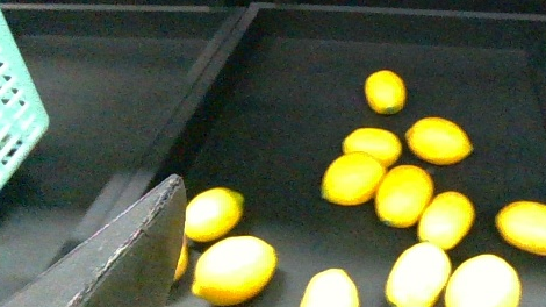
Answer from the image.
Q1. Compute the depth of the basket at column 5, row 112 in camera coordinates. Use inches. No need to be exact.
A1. 18 in

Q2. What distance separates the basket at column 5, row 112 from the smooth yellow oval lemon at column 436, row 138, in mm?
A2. 511 mm

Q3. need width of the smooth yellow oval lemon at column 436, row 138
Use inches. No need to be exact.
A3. 3 in

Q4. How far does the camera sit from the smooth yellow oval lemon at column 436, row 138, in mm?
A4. 651 mm

